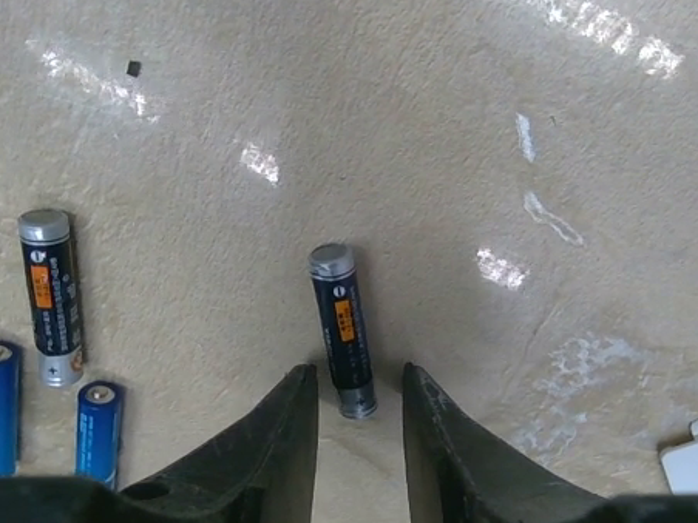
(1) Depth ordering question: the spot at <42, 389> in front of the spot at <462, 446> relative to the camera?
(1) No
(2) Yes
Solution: (1)
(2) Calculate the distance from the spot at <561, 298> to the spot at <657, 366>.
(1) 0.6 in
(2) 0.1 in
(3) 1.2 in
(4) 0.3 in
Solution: (3)
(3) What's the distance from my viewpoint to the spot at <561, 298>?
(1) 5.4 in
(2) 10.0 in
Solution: (1)
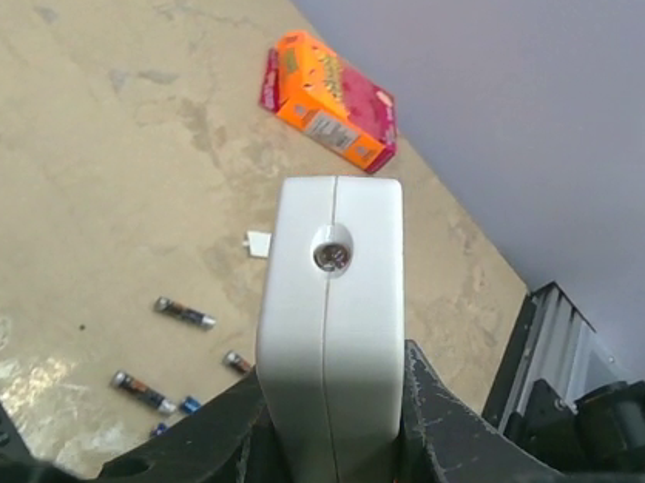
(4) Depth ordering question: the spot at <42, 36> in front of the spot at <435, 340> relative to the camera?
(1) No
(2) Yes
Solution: (2)
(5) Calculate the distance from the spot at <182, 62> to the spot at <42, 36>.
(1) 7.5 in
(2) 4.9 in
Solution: (2)
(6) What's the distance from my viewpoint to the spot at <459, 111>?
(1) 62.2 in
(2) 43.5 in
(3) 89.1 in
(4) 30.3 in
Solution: (4)
